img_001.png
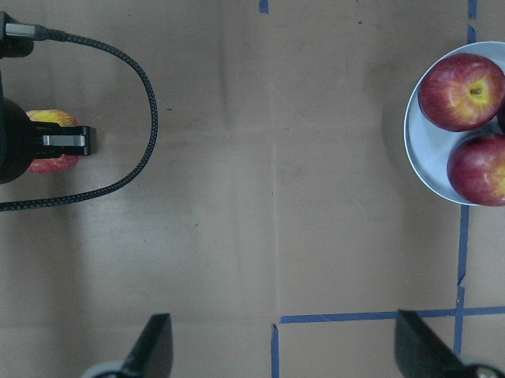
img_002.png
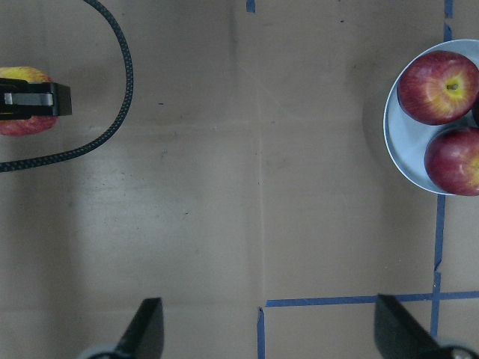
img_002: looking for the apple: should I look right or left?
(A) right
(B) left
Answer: A
